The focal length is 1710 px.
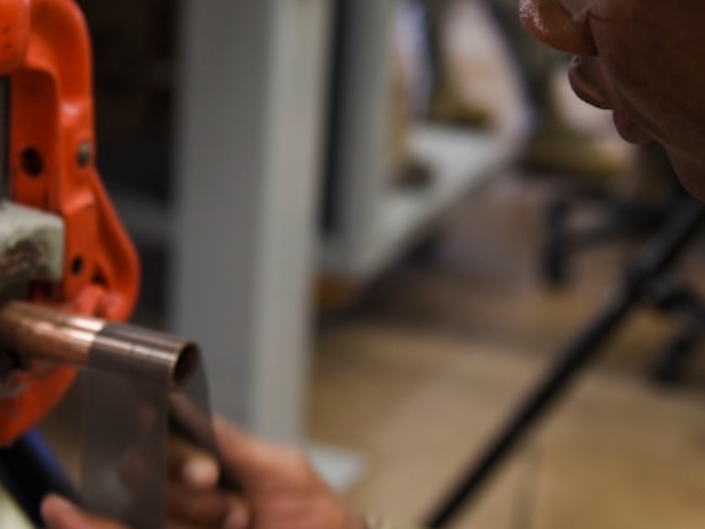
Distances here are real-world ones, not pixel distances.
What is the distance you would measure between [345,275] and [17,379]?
2202 mm

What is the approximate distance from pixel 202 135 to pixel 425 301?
1.27 meters

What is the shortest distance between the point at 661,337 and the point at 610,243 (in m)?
0.54

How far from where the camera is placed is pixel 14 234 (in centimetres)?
81

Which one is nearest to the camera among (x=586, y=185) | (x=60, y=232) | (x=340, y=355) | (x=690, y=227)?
(x=60, y=232)

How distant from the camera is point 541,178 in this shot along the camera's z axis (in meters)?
4.20

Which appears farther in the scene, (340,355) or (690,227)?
(340,355)

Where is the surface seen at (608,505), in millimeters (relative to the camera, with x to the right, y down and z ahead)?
(375, 353, 2513)

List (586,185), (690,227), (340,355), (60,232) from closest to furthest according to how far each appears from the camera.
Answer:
(60,232)
(690,227)
(340,355)
(586,185)

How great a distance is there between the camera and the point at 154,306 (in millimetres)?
3007

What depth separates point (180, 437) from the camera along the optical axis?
0.91 meters

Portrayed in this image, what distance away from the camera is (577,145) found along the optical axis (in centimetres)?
399

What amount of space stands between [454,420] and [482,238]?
1073 millimetres

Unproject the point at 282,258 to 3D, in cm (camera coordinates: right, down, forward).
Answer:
(-9, -1, 224)

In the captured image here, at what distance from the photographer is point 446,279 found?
11.6ft

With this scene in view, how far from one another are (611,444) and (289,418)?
643mm

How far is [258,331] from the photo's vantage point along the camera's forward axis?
2235mm

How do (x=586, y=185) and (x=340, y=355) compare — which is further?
(x=586, y=185)

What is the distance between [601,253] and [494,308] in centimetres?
48

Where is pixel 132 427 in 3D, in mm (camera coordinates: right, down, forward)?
(-109, 80, 843)

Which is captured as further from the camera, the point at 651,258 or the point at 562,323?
the point at 562,323

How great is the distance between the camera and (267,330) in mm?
2245

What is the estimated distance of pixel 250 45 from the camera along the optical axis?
6.95ft
